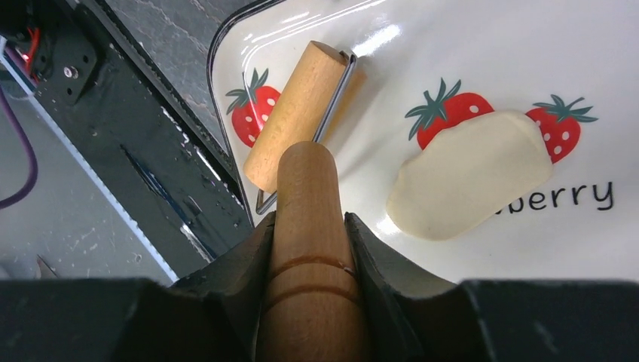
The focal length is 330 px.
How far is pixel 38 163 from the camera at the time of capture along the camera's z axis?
1.161 ft

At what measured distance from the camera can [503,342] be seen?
1.29 inches

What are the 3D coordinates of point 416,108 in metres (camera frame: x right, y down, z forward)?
(0.061, -0.046, 0.203)

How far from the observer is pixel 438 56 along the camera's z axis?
19.1 cm

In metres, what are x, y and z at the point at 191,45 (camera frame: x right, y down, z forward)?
(-0.099, -0.107, 0.252)

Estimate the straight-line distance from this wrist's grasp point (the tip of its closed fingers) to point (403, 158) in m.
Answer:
0.092

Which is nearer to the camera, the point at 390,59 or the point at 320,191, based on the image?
the point at 320,191

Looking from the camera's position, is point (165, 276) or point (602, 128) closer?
point (602, 128)

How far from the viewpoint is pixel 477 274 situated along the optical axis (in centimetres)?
21.5

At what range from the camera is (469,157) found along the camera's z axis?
0.195 m

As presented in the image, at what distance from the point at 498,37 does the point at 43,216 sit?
47.7cm

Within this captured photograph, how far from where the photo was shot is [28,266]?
0.411 m

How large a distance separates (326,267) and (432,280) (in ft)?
0.107

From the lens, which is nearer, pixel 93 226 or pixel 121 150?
pixel 121 150

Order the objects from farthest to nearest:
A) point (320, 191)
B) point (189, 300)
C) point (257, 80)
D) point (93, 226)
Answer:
1. point (93, 226)
2. point (257, 80)
3. point (320, 191)
4. point (189, 300)

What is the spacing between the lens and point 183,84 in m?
0.265

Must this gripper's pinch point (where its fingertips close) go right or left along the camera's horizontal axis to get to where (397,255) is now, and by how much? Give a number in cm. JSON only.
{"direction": "right", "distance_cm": 2.4}

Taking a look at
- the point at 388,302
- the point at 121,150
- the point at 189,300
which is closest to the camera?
the point at 189,300

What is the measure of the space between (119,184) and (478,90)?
318 millimetres

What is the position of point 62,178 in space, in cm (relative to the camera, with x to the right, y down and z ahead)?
(-27.4, -0.4, 34.5)

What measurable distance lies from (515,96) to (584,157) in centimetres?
5.0

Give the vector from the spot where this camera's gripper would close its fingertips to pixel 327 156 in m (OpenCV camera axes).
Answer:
(0.006, -0.029, 0.004)

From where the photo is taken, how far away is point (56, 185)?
0.352 m

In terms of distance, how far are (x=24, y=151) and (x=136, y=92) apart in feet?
0.622

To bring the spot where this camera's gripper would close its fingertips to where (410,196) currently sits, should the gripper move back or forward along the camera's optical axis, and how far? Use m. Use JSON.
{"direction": "forward", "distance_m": 0.066}

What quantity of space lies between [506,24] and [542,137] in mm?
65

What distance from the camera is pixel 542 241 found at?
0.196 m
